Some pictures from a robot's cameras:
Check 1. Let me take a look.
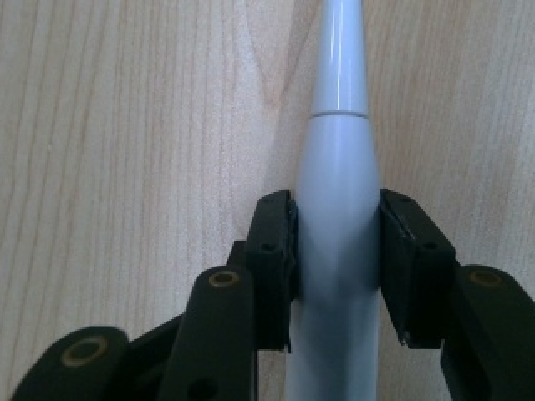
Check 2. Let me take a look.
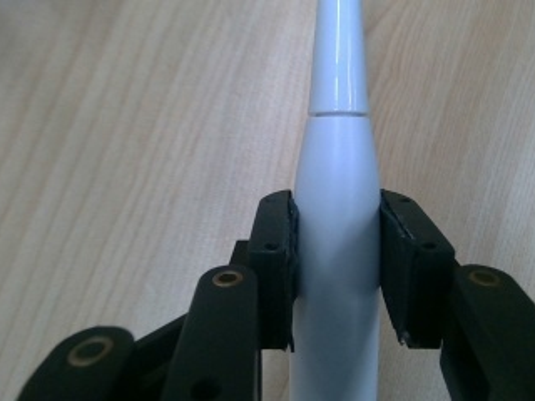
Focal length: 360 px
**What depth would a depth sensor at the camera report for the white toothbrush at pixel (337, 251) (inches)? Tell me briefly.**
Its depth is about 3.6 in.

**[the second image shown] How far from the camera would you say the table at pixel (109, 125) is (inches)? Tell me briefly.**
I'd say 6.3 in.

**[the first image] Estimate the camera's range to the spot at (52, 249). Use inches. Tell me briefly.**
About 4.6 in.

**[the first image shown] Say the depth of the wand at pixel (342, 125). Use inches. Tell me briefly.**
Maybe 3.3 in.

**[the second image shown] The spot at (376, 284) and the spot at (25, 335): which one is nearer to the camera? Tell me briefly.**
Should be the spot at (376, 284).

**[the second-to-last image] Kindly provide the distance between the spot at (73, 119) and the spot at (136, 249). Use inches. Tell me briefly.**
Looks like 1.7 in.

